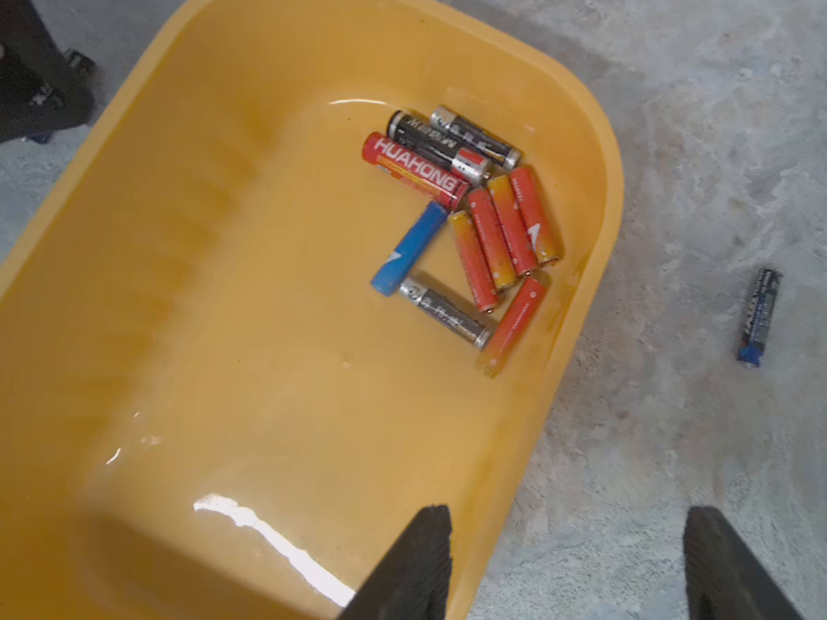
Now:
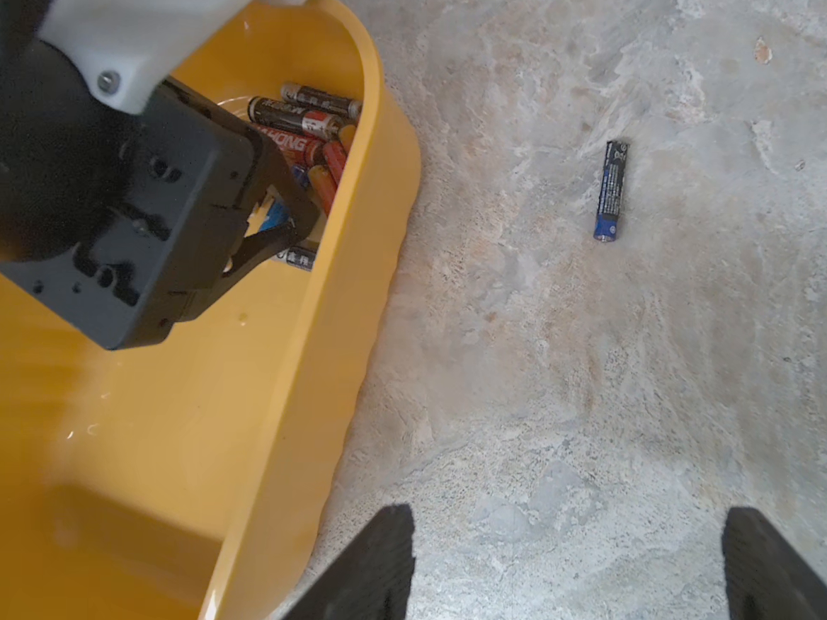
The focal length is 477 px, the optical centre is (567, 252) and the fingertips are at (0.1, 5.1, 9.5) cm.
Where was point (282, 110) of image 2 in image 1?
[429, 137]
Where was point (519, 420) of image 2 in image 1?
[639, 528]
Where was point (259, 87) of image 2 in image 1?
[403, 99]
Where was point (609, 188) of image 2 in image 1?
[763, 317]
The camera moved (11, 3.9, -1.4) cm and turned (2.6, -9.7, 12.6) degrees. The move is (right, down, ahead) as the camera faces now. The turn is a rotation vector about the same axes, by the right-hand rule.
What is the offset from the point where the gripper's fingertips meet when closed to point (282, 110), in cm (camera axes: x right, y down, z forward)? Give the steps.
Match in image 1: (429, 137)
Lens distortion: small
Without the rotation = (429, 137) rotated by (-2.6, 9.7, -12.6) degrees = (495, 186)
Parallax in x = 495 - 282 = 213 px
Pixels from centre = 495 - 567 = -72 px
Depth = (focal length * move right - pixels from centre * move ahead) / parallax = (477 * 11 - (-72) * (-1.4)) / 213 = (5247 - 100.8) / 213 = 5146.2 / 213 = 24.2 cm
Right of the camera: about -14.4 cm
Down from the camera: about -6.8 cm
From the fingertips = (right, down, depth) - fingertips = (-14.4, -6.8, 24.2) - (0.1, 5.1, 9.5) = (-14.5, -11.9, 14.7) cm
Is that point where the fingertips would close? no
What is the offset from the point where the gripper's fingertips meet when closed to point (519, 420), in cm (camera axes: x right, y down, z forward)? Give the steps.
Match in image 1: (639, 528)
Lens distortion: small
Without the rotation = (639, 528) rotated by (-2.6, 9.7, -12.6) degrees = (795, 540)
Parallax in x = 795 - 519 = 276 px
Pixels from centre = 795 - 567 = 228 px
Depth = (focal length * move right - pixels from centre * move ahead) / parallax = (477 * 11 - 228 * (-1.4)) / 276 = (5247 - (-319.2)) / 276 = 5566.2 / 276 = 20.2 cm
Right of the camera: about -2.0 cm
Down from the camera: about 6.6 cm
From the fingertips = (right, down, depth) - fingertips = (-2.0, 6.6, 20.2) - (0.1, 5.1, 9.5) = (-2.1, 1.5, 10.7) cm
Is that point where the fingertips would close? no
